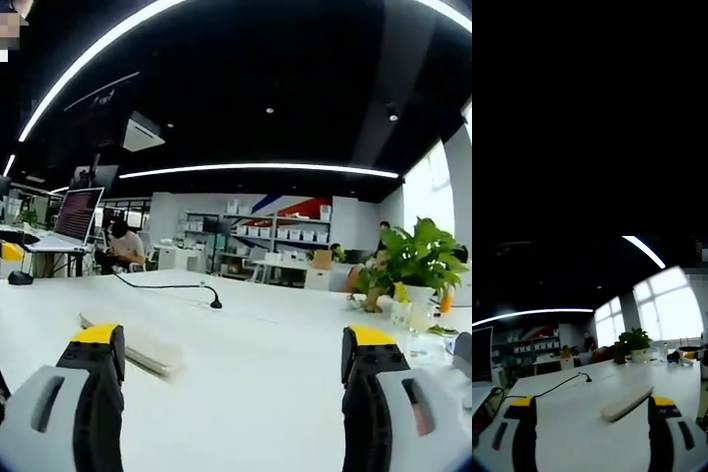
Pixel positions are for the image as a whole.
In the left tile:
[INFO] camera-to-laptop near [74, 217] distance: 685 millimetres
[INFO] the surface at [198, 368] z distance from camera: 274 millimetres
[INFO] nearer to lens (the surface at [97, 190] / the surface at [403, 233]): the surface at [403, 233]
